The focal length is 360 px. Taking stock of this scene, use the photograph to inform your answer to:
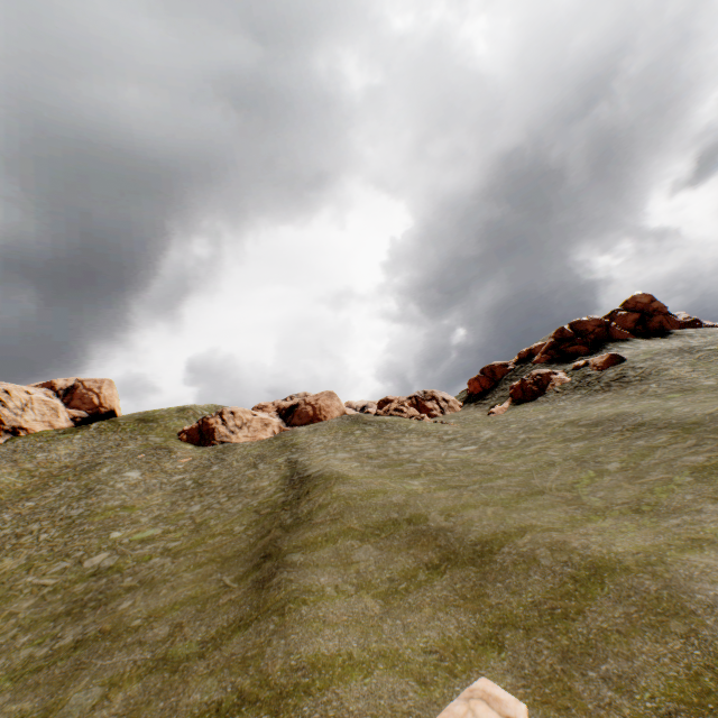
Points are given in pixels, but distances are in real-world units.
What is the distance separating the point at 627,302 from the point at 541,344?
573 inches

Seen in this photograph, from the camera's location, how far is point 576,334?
48.5 m

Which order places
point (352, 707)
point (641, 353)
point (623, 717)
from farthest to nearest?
1. point (641, 353)
2. point (352, 707)
3. point (623, 717)

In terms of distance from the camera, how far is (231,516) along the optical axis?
72.3ft

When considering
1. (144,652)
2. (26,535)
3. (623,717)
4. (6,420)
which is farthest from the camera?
(6,420)

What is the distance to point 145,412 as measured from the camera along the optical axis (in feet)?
238

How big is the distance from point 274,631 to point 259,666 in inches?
45.9

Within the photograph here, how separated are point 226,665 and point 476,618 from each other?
6500 mm

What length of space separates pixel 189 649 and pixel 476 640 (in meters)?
8.20

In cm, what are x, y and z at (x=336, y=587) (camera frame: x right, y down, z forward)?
(-74, 731, 1150)

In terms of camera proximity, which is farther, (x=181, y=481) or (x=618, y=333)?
(x=618, y=333)

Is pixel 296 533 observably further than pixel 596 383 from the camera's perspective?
No

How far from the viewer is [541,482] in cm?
1694

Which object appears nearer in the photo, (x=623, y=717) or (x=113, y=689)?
(x=623, y=717)

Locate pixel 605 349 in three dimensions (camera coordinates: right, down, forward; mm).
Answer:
(29645, -1148, 43219)

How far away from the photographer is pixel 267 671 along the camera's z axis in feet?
27.6

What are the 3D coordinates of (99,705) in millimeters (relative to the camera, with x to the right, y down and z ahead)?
(-6748, 8993, 9328)

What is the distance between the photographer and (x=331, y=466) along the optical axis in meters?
23.8

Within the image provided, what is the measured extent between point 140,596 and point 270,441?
28.9 m

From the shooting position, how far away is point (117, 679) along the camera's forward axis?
10172 mm

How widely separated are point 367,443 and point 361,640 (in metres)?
24.1

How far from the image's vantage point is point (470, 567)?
11219mm

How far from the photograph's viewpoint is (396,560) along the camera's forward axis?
1252 centimetres
